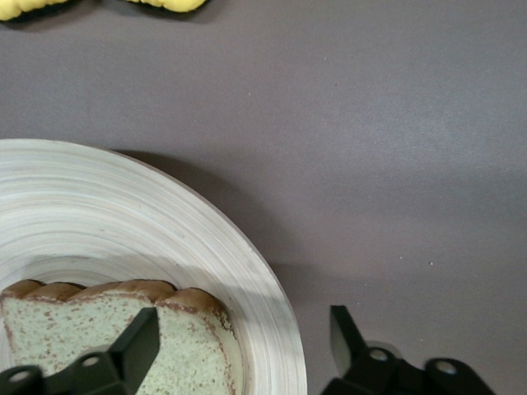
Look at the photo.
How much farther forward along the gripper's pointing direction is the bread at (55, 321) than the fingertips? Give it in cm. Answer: roughly 1.9 centimetres
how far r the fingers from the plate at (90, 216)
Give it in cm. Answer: roughly 10.2 centimetres
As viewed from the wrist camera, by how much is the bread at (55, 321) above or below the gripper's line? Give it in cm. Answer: 1.4 centimetres down
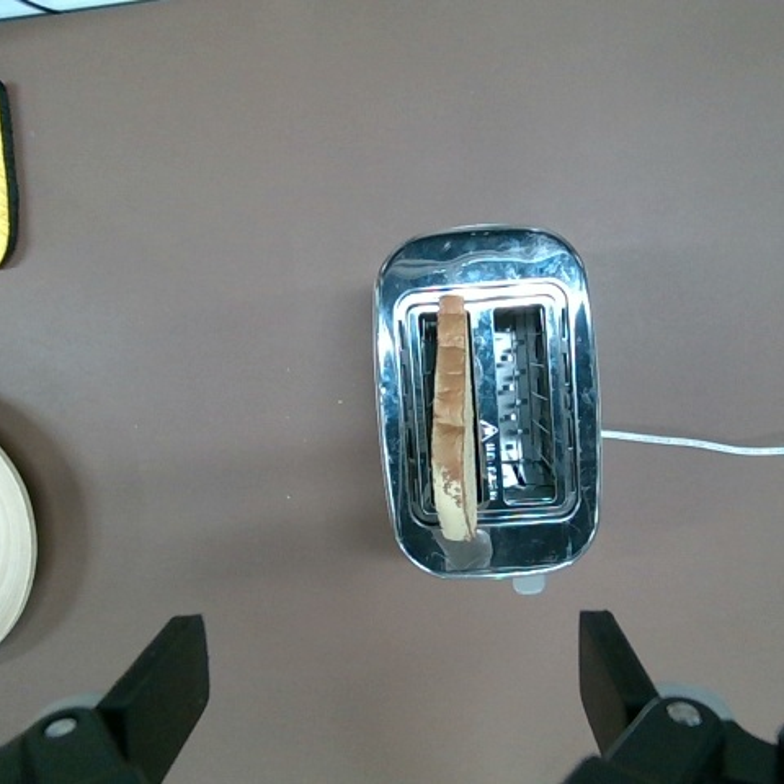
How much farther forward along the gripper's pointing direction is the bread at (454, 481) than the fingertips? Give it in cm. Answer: roughly 19.3 centimetres
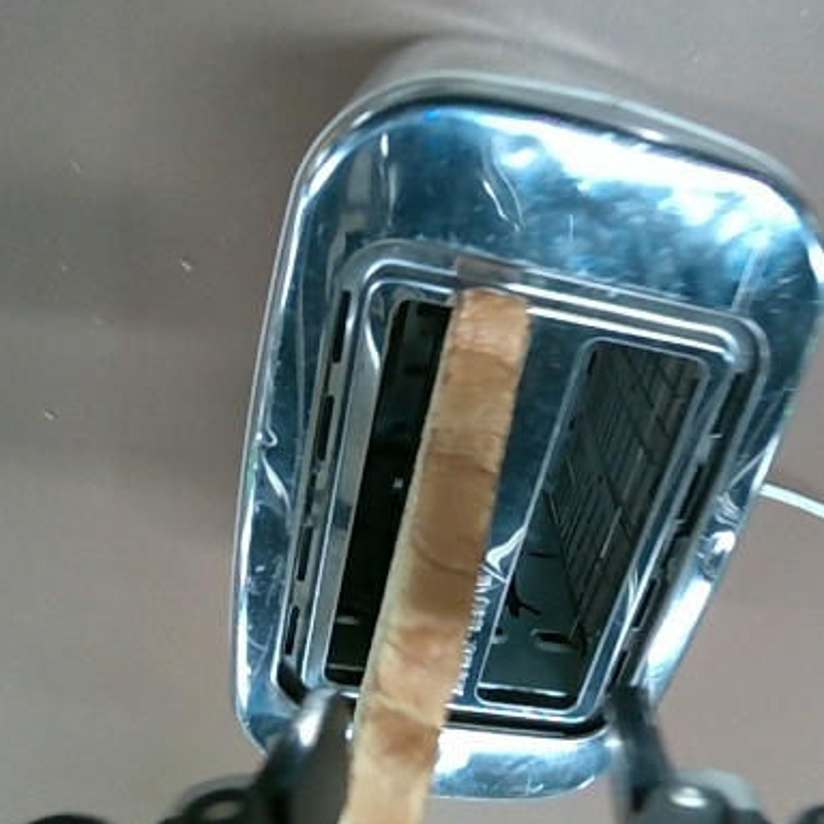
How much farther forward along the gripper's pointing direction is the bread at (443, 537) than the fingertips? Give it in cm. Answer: roughly 2.9 centimetres
